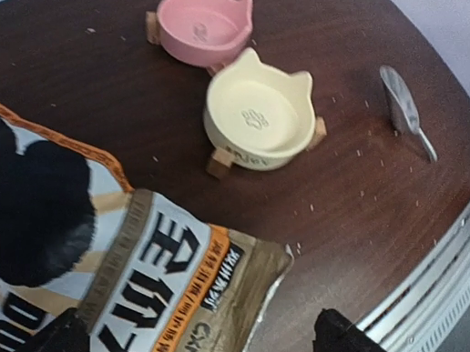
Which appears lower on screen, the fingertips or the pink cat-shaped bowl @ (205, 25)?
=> the fingertips
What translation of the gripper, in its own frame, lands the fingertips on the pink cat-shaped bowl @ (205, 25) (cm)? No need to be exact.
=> 1 cm to the right, 11 cm up, 40 cm forward
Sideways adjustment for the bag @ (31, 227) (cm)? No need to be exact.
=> 11 cm to the left
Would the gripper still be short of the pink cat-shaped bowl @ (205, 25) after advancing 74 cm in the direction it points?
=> no
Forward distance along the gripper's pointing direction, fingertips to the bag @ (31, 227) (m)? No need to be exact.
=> 0.08 m
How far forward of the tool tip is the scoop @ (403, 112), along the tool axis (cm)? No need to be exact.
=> 32 cm
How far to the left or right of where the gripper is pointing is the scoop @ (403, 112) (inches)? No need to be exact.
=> 12 in to the right
